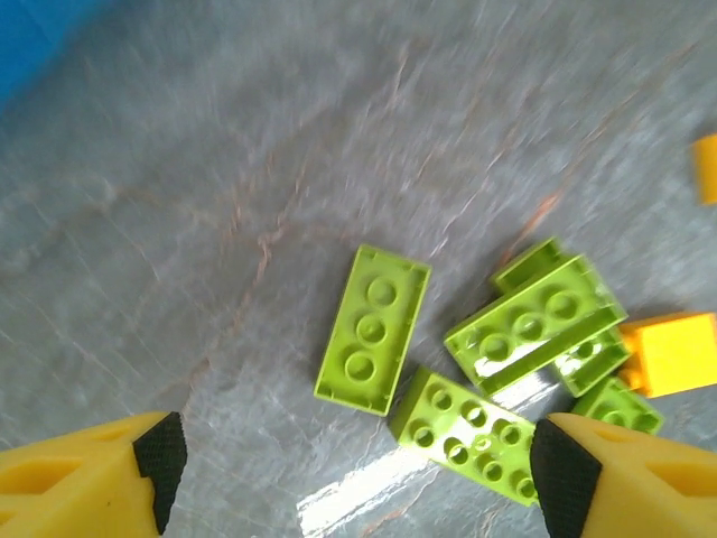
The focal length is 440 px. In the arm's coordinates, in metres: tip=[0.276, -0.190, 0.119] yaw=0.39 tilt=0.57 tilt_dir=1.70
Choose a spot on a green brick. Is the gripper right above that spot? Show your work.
Green brick: at (371, 330)
Going straight down, the gripper lands at: (327, 375)
Offset right in the image ~ 0.018 m
Offset up in the image ~ 0.018 m
Image right, in the arm's axes = (cos(yaw), sin(yaw)) = (cos(0.39), sin(0.39)) = (0.925, 0.380)
Image up, in the arm's axes = (-sin(yaw), cos(yaw)) = (-0.380, 0.925)
Move = offset right * image right + offset up * image up = 0.018 * (0.925, 0.380) + 0.018 * (-0.380, 0.925) = (0.010, 0.023) m
Goal = tip + move = (0.276, -0.190) + (0.010, 0.023) = (0.286, -0.167) m
Distance to move = sqrt(0.010**2 + 0.023**2) = 0.025 m
Lined up (within 0.02 m)? 0.025 >= 0.02, so no
